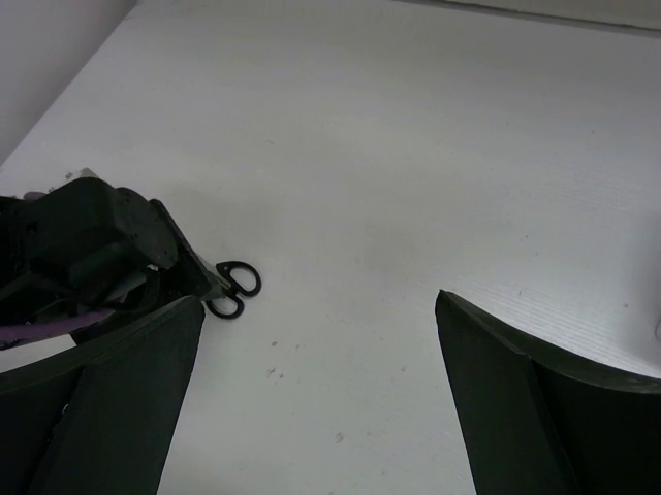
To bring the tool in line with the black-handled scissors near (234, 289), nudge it left.
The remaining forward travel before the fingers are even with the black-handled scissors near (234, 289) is 0.168 meters.
